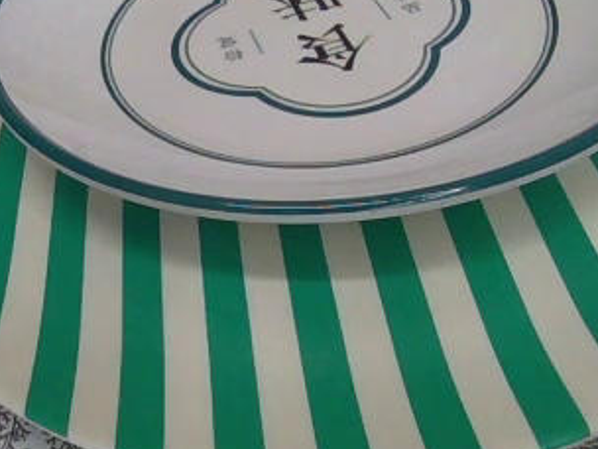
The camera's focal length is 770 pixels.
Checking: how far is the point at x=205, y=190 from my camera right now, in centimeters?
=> Around 16.7 centimeters.
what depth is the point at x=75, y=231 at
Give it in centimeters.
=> Around 19.2 centimeters.
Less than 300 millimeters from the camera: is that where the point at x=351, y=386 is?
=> Yep.
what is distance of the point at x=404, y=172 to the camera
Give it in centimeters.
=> Around 18.2 centimeters.
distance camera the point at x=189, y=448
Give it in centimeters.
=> Around 14.7 centimeters.
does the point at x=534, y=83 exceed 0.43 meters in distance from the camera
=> Nope.
